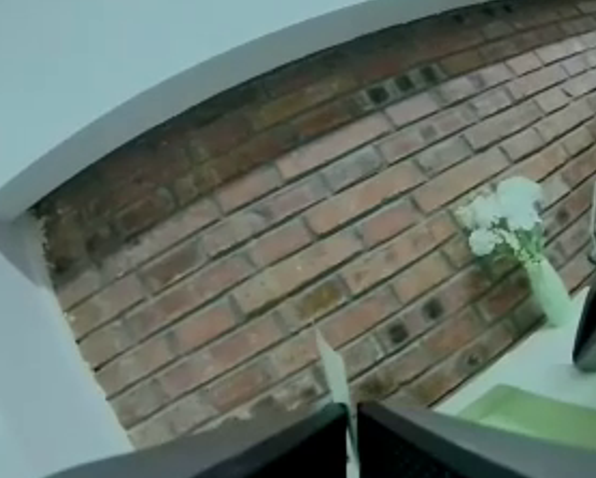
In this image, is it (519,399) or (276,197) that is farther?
(276,197)

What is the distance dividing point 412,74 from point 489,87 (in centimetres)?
18.4

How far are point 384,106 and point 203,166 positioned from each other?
36.6 cm

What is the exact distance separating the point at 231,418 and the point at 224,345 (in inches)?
4.97

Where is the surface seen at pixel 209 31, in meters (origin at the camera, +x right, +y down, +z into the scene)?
(-0.144, -0.324, 0.458)

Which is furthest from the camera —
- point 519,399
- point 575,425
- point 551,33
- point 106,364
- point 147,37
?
point 551,33

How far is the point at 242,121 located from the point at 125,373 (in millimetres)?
503

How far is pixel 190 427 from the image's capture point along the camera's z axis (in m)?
0.51

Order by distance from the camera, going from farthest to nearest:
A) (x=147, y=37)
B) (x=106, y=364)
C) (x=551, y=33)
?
(x=551, y=33) → (x=106, y=364) → (x=147, y=37)

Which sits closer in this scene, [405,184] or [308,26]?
[308,26]

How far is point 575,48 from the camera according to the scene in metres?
0.63

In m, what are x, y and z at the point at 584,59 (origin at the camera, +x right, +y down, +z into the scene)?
(0.771, -0.505, 0.625)

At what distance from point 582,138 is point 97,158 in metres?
1.02

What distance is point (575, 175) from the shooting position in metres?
0.57

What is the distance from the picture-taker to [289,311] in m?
0.54

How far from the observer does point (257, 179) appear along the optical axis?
580mm

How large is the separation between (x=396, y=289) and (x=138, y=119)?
52.0 cm

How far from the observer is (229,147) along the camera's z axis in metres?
0.59

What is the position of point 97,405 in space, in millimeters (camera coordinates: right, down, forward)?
(-357, 289, 499)

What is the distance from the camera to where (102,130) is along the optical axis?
474 mm

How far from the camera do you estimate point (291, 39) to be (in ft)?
1.63

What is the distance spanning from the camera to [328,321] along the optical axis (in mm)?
535

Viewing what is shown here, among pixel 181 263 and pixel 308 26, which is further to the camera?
pixel 181 263
